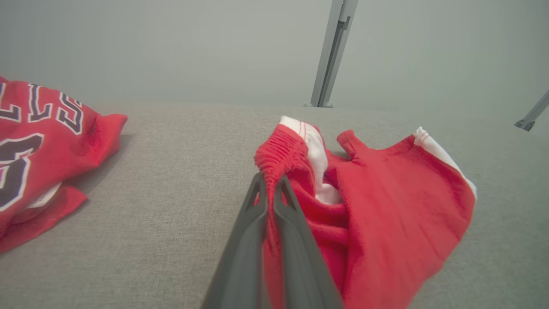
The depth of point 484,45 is 66.5 cm.
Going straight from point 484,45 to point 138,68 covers 109.6 cm.
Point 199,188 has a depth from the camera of 20.3 cm.
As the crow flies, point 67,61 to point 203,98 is 35.5 cm.
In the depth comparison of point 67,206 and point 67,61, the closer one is point 67,206.
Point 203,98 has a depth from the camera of 65.0 cm.
